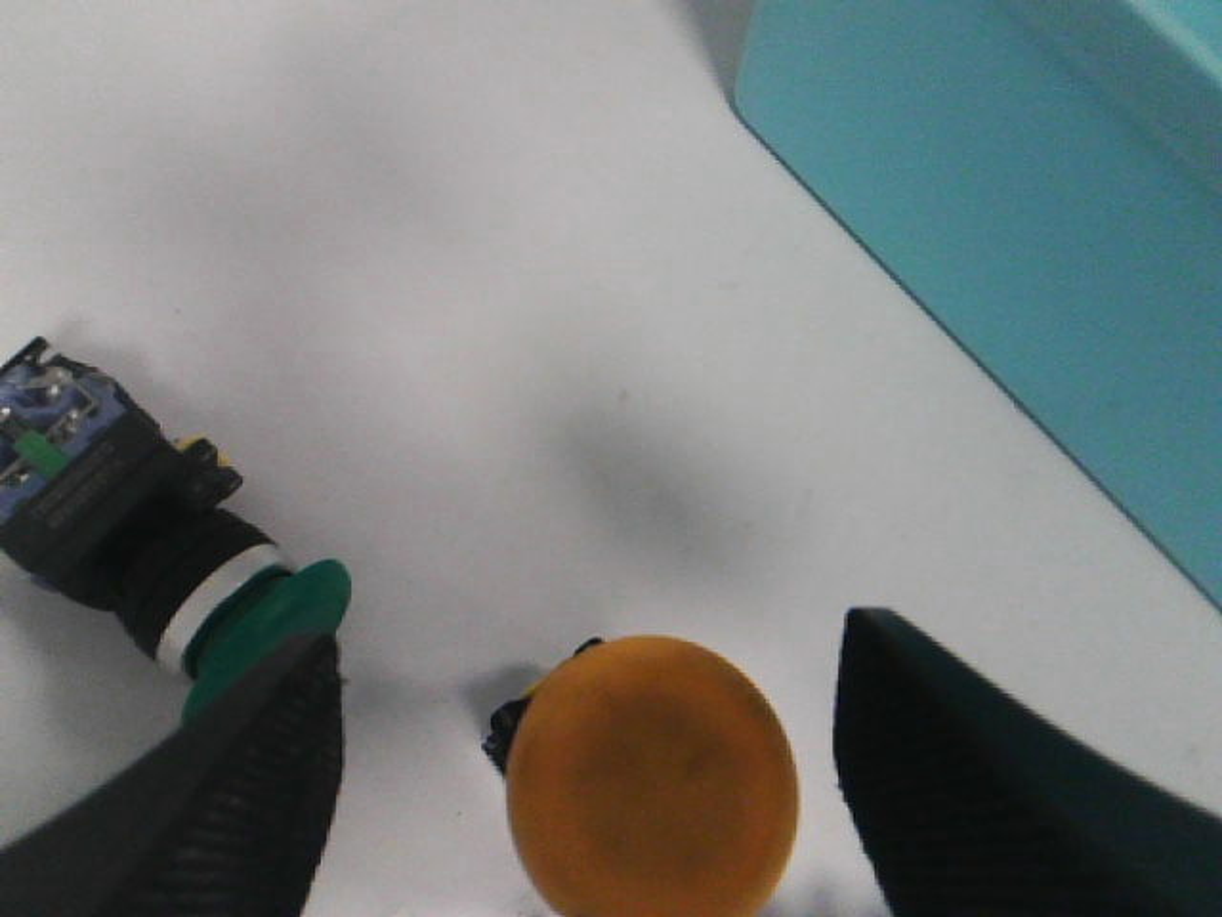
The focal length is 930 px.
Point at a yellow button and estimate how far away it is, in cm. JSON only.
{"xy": [652, 778], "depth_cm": 12.3}
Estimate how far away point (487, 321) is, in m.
0.233
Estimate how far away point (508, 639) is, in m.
0.209
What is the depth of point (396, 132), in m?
0.246
